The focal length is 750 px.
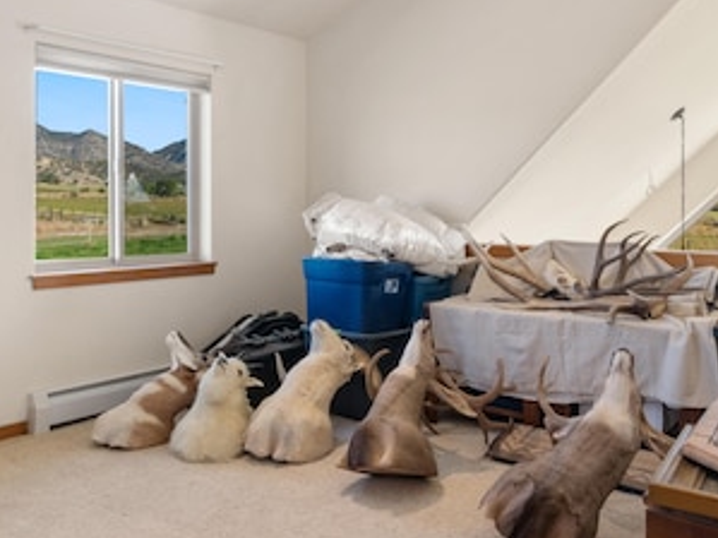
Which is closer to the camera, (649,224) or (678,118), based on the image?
(678,118)

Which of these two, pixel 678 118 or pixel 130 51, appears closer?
pixel 130 51

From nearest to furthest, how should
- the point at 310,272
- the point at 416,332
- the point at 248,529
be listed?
the point at 248,529, the point at 416,332, the point at 310,272

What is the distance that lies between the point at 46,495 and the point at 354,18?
3465mm

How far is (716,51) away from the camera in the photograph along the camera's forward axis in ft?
14.7

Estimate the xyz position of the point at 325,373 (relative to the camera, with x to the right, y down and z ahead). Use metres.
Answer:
(-0.17, 0.49, 3.51)

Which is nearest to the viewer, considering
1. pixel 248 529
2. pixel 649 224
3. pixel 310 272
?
pixel 248 529

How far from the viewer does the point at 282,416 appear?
11.0ft

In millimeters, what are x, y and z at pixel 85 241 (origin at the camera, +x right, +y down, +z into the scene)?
(-1524, -154, 4056)

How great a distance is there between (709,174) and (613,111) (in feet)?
7.48

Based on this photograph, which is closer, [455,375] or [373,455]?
[373,455]

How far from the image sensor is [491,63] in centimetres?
435

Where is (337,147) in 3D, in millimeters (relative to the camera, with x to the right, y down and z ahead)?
(-157, -822, 5061)

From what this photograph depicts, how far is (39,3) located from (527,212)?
310 cm

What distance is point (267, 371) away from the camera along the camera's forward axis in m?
4.20

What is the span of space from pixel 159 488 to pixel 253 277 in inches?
82.9

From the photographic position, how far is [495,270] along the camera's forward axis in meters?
4.08

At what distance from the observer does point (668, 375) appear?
331cm

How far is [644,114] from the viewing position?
4.72m

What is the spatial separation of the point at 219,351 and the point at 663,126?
10.7 ft

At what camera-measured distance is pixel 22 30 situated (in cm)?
349

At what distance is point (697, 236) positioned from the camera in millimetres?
6408

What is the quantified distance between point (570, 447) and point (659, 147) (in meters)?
3.59
